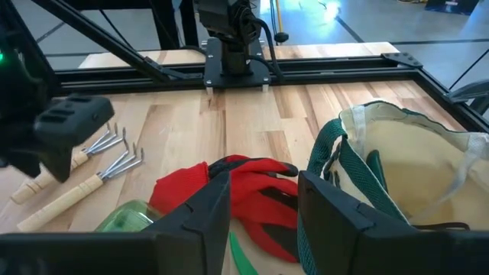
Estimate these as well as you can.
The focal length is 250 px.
1. Verify: TCP axis passes within 3.2cm of the green strap located at (331, 131). True or false?
False.
